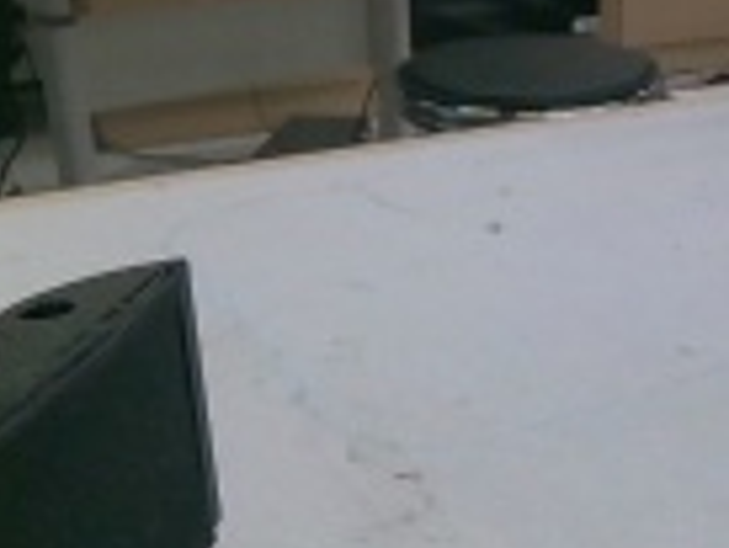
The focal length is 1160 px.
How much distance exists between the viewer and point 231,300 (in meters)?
0.34

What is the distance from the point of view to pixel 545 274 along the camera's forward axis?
0.34 meters

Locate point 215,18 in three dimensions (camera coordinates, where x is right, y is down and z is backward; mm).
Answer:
(-231, -419, -1992)

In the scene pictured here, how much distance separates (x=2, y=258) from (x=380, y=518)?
185 mm

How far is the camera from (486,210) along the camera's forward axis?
387 millimetres

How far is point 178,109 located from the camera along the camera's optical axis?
8.519 feet

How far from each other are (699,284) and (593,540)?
4.93 inches

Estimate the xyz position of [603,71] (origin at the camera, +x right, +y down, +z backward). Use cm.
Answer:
(27.5, -23.5, -131.2)

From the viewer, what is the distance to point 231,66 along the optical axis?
2.04 metres

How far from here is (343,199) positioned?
40.5cm

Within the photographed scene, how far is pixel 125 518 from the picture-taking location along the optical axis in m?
0.08

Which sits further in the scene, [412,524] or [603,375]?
[603,375]

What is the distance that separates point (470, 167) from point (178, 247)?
114 millimetres

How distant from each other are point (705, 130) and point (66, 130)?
1514mm

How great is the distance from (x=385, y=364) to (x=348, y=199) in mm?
123

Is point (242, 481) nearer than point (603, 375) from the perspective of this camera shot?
Yes

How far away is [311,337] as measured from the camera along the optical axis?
0.31 m

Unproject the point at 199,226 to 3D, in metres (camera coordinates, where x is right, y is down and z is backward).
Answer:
(-0.049, -0.015, -0.388)

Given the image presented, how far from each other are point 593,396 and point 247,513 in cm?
8.3

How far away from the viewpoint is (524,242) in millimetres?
362
